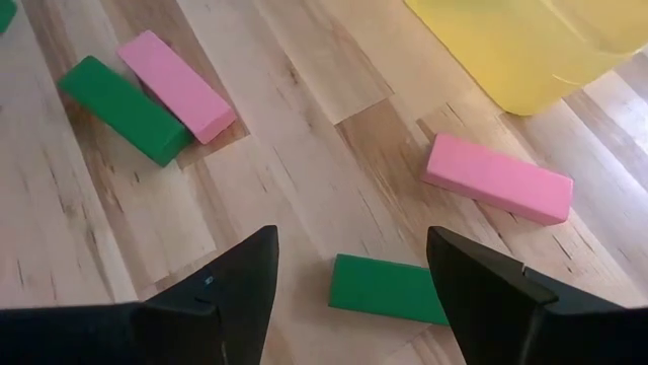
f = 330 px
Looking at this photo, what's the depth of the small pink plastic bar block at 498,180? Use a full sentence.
From the lens, the small pink plastic bar block at 498,180 is about 167 millimetres away.
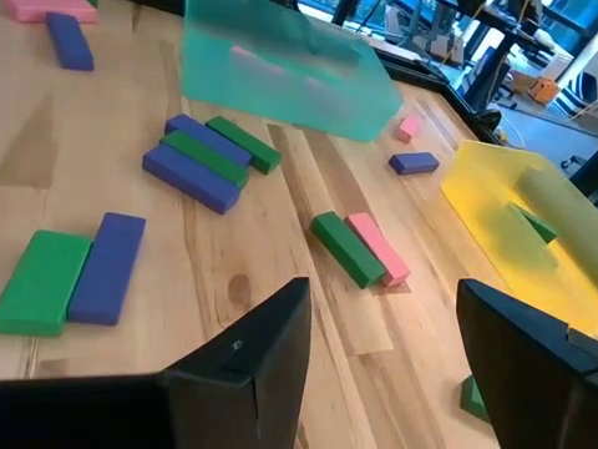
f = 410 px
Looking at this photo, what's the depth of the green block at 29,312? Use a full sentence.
From the lens, the green block at 29,312 is about 203 millimetres away.
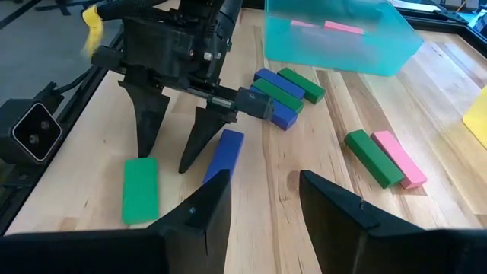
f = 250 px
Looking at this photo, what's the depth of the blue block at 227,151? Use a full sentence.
From the lens, the blue block at 227,151 is about 261 millimetres away.
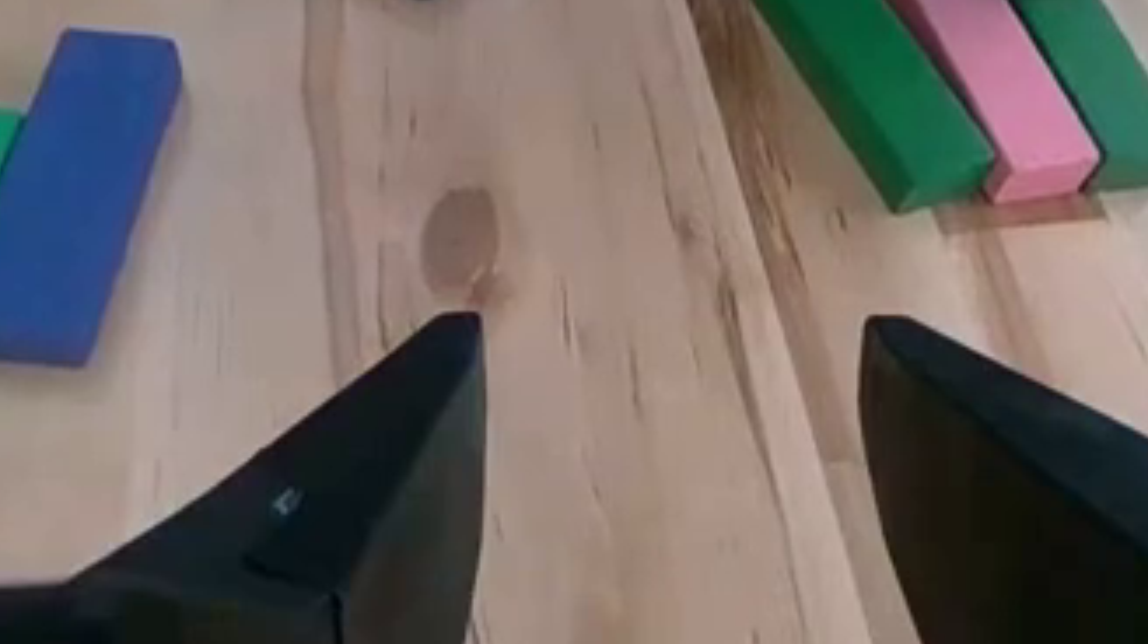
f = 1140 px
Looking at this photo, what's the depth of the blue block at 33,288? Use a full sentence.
From the lens, the blue block at 33,288 is about 214 millimetres away.
